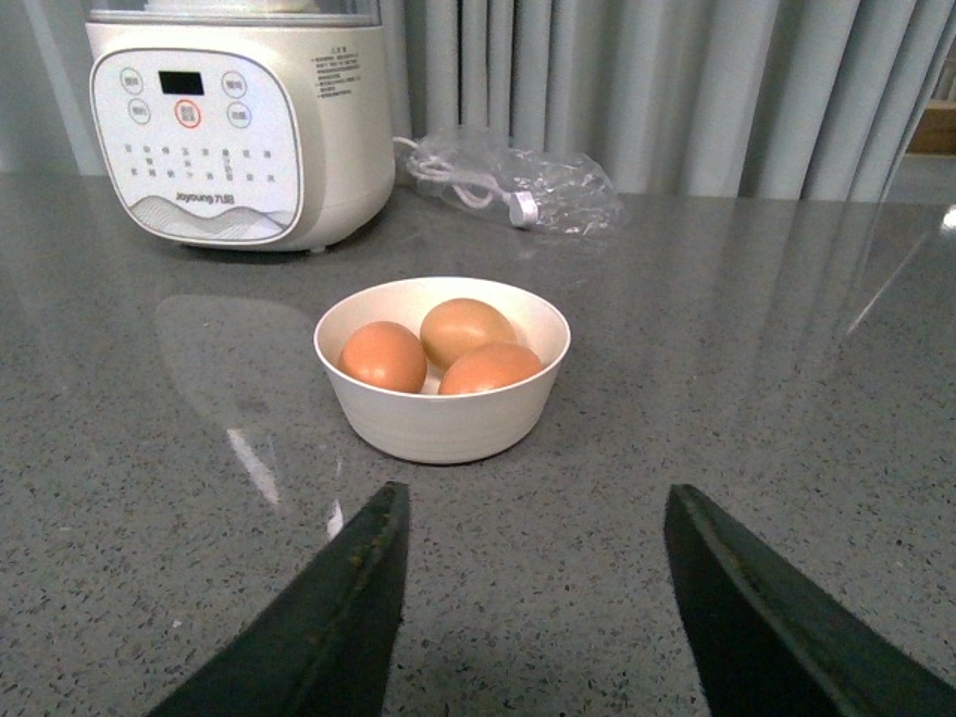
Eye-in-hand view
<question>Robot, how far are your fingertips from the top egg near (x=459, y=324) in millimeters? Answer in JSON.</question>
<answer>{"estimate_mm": 200}</answer>
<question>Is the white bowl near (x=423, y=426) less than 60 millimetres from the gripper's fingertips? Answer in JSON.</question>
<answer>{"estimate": false}</answer>
